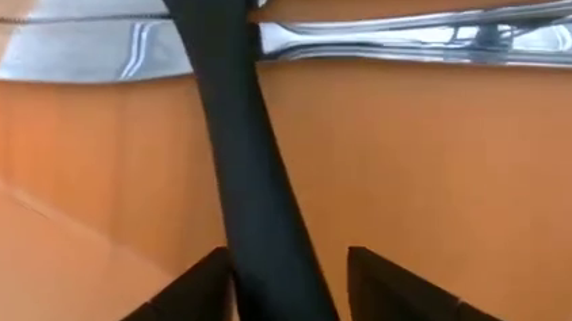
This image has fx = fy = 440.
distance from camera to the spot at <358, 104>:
13.4 cm
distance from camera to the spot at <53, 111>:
13.5 cm
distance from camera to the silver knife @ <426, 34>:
12.6 cm
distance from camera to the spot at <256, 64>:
12.9 cm
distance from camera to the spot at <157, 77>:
12.9 cm
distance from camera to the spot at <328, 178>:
13.5 cm
